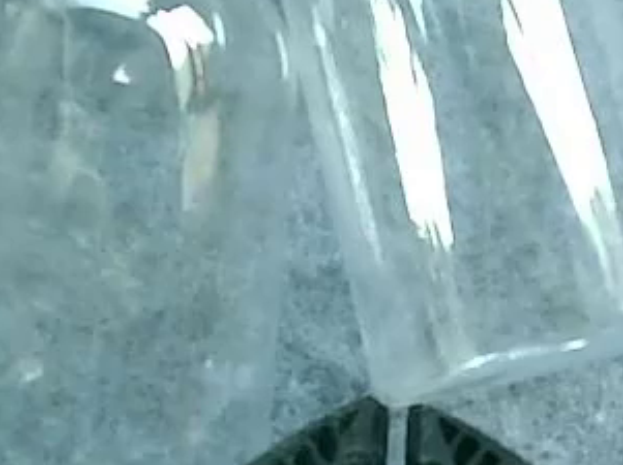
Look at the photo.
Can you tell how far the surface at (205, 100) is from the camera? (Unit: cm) 14.5cm
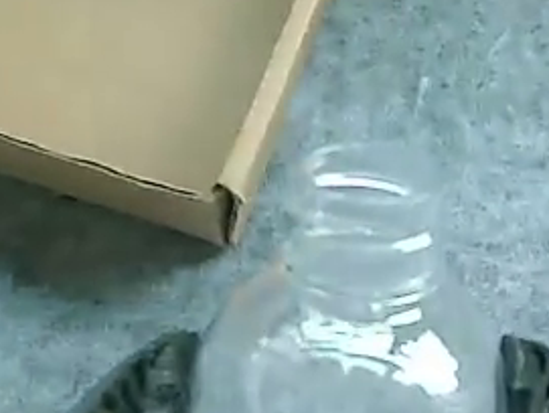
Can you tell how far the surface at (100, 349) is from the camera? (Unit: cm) 23.2cm
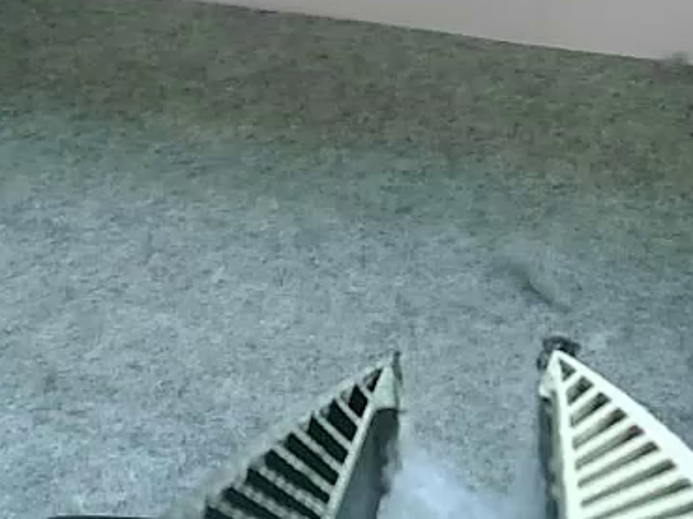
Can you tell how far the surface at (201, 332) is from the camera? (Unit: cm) 32.6cm
